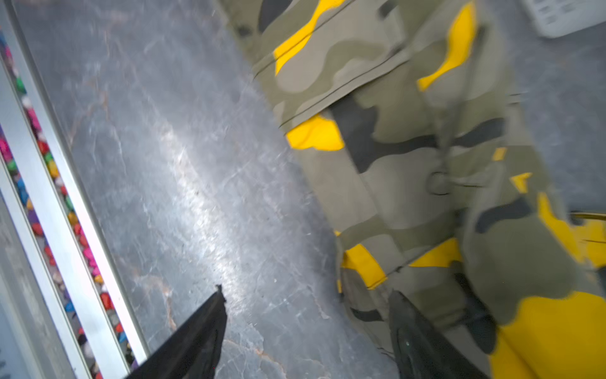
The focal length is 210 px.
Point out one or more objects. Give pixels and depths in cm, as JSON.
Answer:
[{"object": "grey table", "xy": [180, 196], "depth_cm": 19.5}]

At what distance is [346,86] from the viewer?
0.17 m

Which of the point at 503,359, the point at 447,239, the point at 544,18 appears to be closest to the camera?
the point at 503,359

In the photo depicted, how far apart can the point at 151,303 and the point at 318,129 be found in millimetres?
208

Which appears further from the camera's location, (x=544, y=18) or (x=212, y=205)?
(x=544, y=18)

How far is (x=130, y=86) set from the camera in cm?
19.7

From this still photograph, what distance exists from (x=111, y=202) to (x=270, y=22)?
20.6 cm

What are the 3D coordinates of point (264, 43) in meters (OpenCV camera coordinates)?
(-0.036, -0.115, 0.187)

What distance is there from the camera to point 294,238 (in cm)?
20.1

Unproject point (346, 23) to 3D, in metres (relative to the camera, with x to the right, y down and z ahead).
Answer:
(0.033, -0.118, 0.168)

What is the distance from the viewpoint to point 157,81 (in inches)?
7.85

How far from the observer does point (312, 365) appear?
0.20m

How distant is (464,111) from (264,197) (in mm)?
174

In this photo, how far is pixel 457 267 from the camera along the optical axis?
171 mm

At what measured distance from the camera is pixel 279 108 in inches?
7.41

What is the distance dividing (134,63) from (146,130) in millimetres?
62

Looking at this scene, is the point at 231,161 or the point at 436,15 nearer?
the point at 436,15

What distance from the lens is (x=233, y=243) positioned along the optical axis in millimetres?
197
